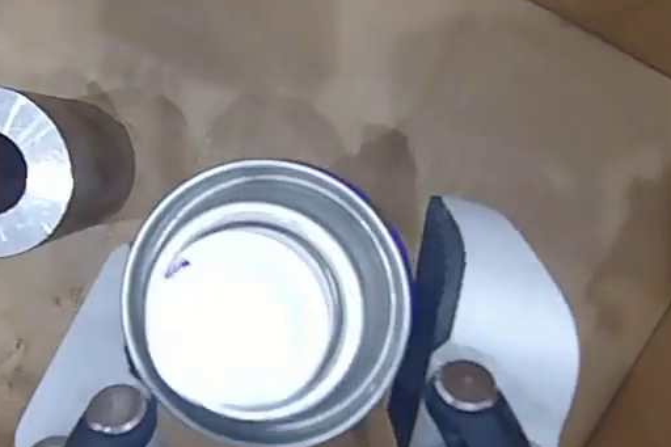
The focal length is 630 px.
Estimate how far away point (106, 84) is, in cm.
19.2
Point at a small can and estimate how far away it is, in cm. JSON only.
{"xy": [268, 285], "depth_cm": 9.0}
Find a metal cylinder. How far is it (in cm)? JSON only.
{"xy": [5, 169], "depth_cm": 15.9}
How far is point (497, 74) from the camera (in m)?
0.186
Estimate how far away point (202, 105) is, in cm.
19.1
